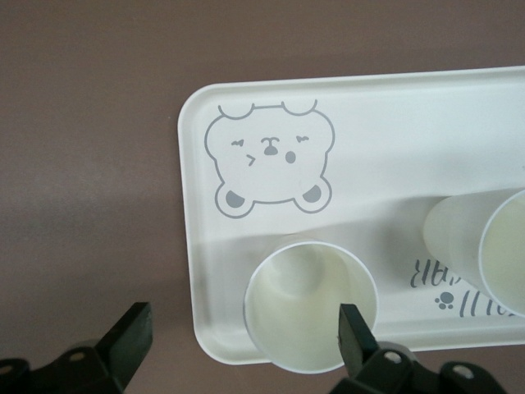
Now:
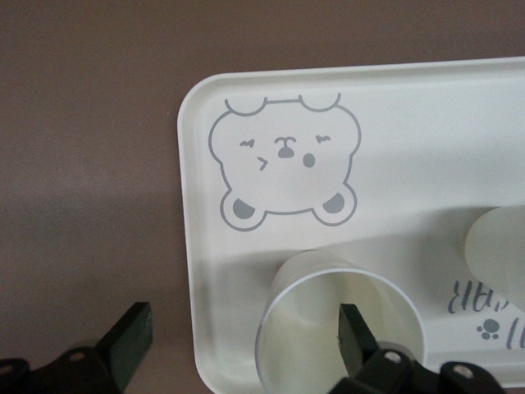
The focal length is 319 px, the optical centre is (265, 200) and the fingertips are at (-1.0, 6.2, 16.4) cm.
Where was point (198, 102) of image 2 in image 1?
[195, 107]
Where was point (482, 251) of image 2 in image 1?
[436, 233]
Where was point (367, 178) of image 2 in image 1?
[340, 172]
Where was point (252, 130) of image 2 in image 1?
[241, 131]
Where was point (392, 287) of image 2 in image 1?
[361, 266]
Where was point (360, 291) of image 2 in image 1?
[334, 270]
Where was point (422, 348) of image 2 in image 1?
[375, 313]
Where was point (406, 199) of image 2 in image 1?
[374, 189]
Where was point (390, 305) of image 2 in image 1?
[357, 281]
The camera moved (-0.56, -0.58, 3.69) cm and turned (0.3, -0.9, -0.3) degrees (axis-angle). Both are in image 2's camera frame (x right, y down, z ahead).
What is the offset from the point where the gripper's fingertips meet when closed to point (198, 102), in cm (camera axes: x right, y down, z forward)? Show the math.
Match in image 1: (195, 107)
Lens distortion: small
Corrected for the turn = (195, 107) rotated by (-0.3, 0.9, 0.3) degrees = (201, 109)
Parallax in y = 109 - 102 = 7 px, too small to triangulate
Depth ≈ 21.2 cm
Right of the camera = (x - centre x) × depth / focal length = (198 - 265) × 21.2 / 319 = -4.5 cm
Down from the camera = (y - centre y) × depth / focal length = (102 - 200) × 21.2 / 319 = -6.5 cm
Offset = (right, down, depth) - fingertips = (-4.5, -6.5, 21.2) - (-1.0, 6.2, 16.4) = (-3.5, -12.7, 4.8) cm
Is that point where the fingertips would close? no
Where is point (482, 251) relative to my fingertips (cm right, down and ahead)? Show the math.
Match in image 1: (436, 233)
Lens distortion: small
Corrected for the turn = (436, 233) rotated by (-0.3, 0.9, 0.3) degrees = (442, 236)
Parallax in x = 442 - 482 = -40 px
Pixels from centre = 442 - 265 = 177 px
Depth = (focal length × move right - pixels from centre × move ahead) / parallax = (319 × (-0.56) - 177 × 3.69) / (-40) = (-178.64 - 653.13) / (-40) = -831.77 / (-40) = 20.8 cm
Right of the camera ≈ 14.4 cm
Down from the camera ≈ 3.4 cm
Offset = (right, down, depth) - fingertips = (14.4, 3.4, 20.8) - (-1.0, 6.2, 16.4) = (15.4, -2.8, 4.4) cm
Is that point where the fingertips would close? no
